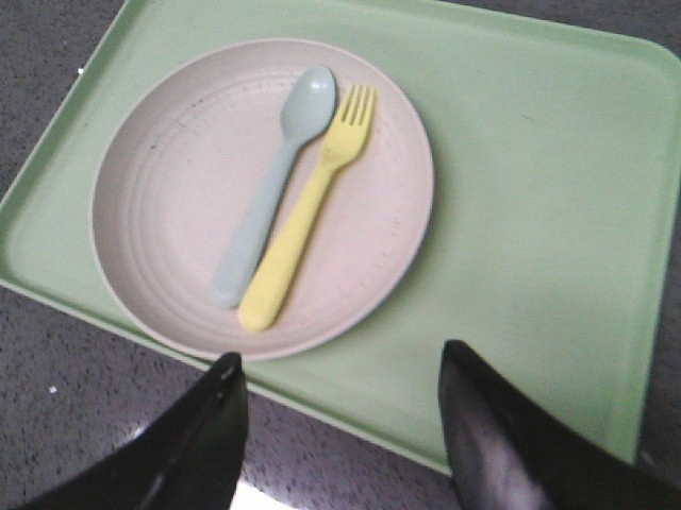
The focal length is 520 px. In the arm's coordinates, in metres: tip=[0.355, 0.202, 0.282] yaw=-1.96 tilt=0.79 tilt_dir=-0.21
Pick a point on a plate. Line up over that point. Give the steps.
Plate: pixel (185, 162)
Where the gripper would land: (410, 436)
Error right in the image ≈ -0.133 m
Error up in the image ≈ 0.171 m
Image right, in the arm's axes = (cos(yaw), sin(yaw)) = (cos(-1.96), sin(-1.96)) = (-0.379, -0.925)
Image up, in the arm's axes = (-sin(yaw), cos(yaw)) = (0.925, -0.379)
Move = error right · image right + error up · image up = -0.133 · (-0.379, -0.925) + 0.171 · (0.925, -0.379) = (0.209, 0.058) m
Target = tip + move = (0.355, 0.202) + (0.209, 0.058) = (0.564, 0.260) m
Distance to move = √(0.209² + 0.058²) = 0.217 m
Lined up to begin with (within 0.02 m)? 0.217 ≥ 0.02, so no
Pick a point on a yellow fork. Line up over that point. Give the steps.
Yellow fork: pixel (346, 135)
Where the gripper would land: (410, 436)
Error right in the image ≈ -0.026 m
Error up in the image ≈ 0.177 m
Image right, in the arm's axes = (cos(yaw), sin(yaw)) = (cos(-1.96), sin(-1.96)) = (-0.379, -0.925)
Image up, in the arm's axes = (-sin(yaw), cos(yaw)) = (0.925, -0.379)
Move = error right · image right + error up · image up = -0.026 · (-0.379, -0.925) + 0.177 · (0.925, -0.379) = (0.174, -0.043) m
Target = tip + move = (0.355, 0.202) + (0.174, -0.043) = (0.529, 0.159) m
Distance to move = √(0.174² + (-0.043)²) = 0.179 m
Lined up to begin with (within 0.02 m)? 0.179 ≥ 0.02, so no
